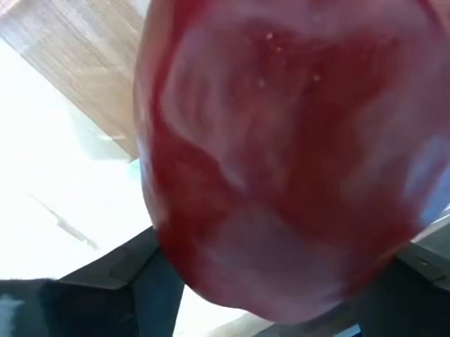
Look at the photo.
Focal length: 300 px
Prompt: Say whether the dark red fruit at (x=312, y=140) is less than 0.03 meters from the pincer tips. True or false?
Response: false

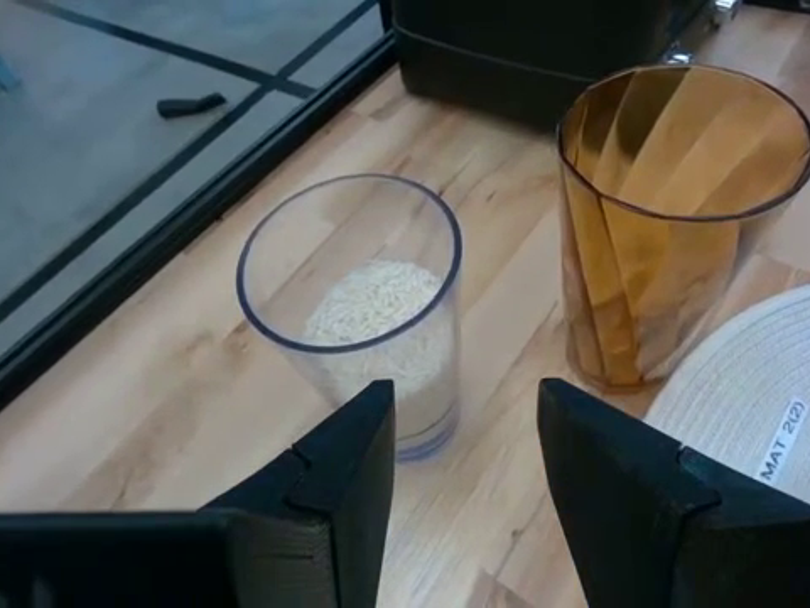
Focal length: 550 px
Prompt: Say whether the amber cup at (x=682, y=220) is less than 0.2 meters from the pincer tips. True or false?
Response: true

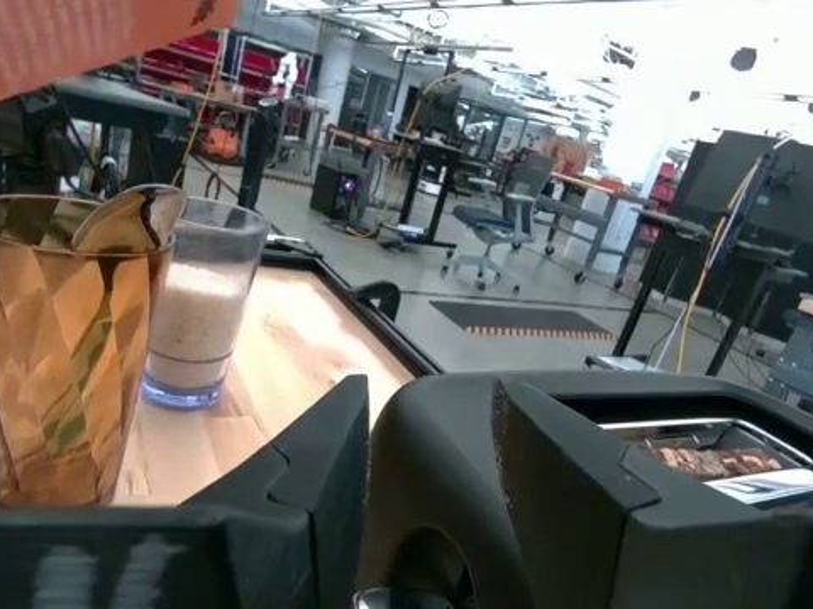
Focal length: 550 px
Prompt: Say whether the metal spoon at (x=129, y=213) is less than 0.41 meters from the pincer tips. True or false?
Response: true

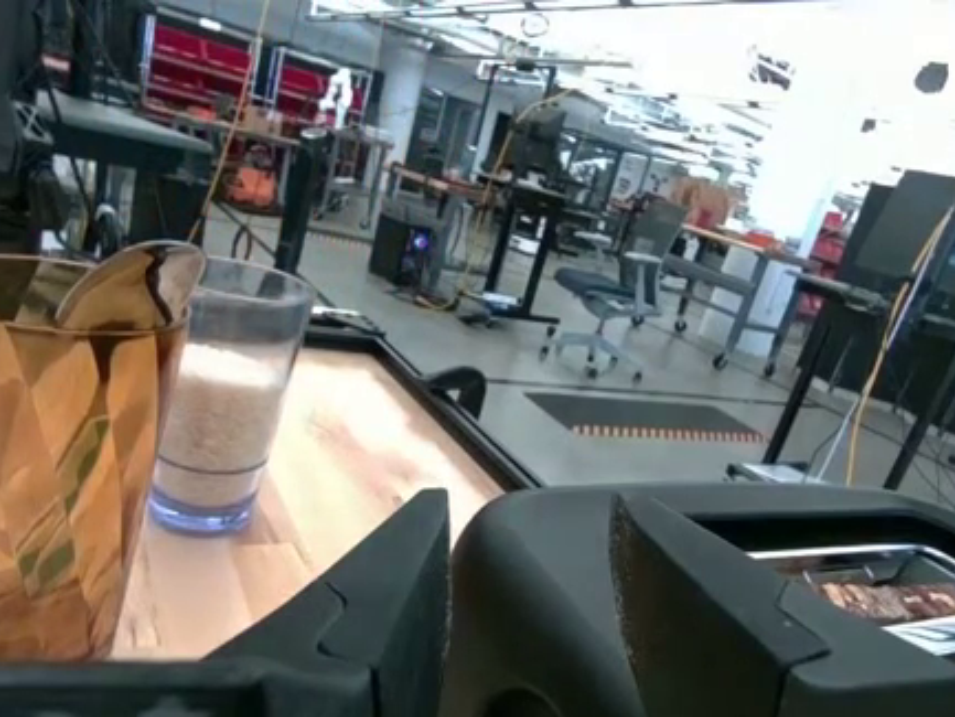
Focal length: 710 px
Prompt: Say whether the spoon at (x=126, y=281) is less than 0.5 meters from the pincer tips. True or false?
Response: true

